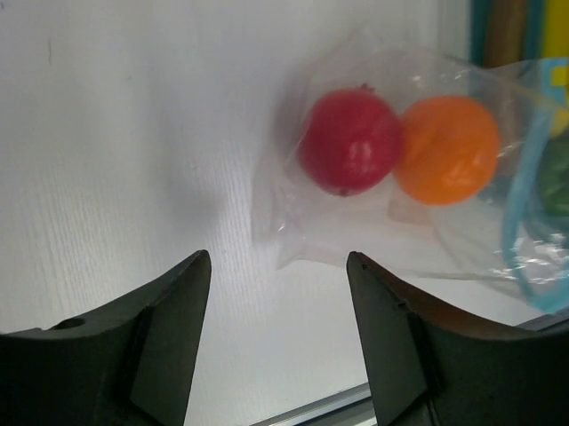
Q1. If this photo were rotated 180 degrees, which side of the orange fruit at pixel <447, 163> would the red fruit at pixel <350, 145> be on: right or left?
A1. right

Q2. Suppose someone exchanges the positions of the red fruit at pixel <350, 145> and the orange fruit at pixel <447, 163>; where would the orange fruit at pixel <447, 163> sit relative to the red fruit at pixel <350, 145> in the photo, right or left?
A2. left

